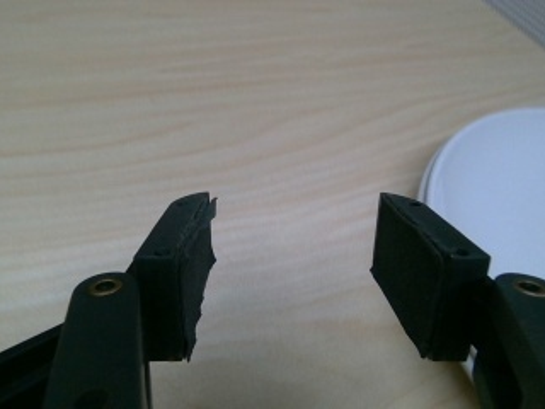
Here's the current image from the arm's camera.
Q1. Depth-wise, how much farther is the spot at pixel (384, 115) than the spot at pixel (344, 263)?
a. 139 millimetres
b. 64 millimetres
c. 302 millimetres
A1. b

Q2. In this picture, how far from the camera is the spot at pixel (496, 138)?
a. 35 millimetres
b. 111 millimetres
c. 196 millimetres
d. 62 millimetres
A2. c

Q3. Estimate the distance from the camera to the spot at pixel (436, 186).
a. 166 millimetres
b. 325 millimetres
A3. a

